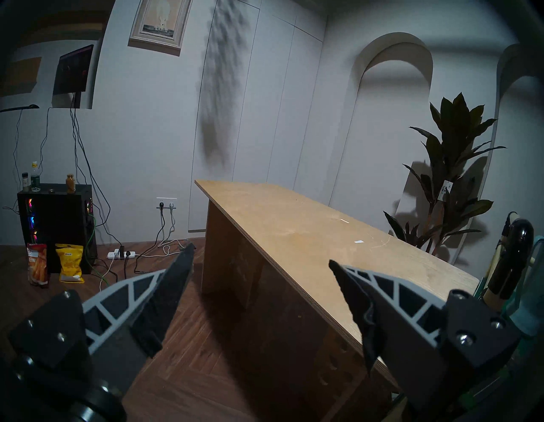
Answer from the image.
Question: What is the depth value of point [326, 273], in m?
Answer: 0.470 m

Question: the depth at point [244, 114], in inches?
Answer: 75.2 in

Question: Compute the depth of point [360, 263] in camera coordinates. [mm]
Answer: 542 mm

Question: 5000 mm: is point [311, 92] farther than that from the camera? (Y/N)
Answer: N

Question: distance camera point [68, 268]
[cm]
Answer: 114.7 cm

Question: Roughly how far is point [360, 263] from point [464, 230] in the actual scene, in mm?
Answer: 1135 mm

